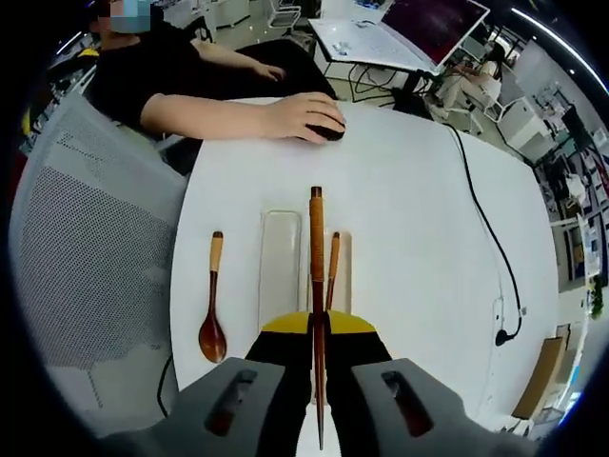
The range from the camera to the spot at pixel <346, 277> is 25 cm.
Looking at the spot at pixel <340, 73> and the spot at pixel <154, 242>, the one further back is the spot at pixel <340, 73>.
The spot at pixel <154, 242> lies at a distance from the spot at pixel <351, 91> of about 189 cm.
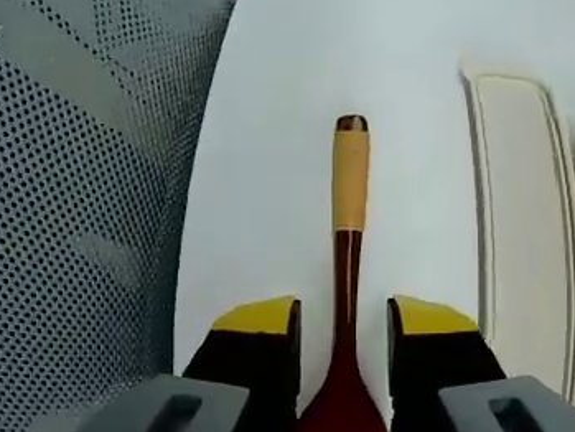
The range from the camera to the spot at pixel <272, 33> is 18 cm.
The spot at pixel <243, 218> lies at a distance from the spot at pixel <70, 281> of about 9 cm.
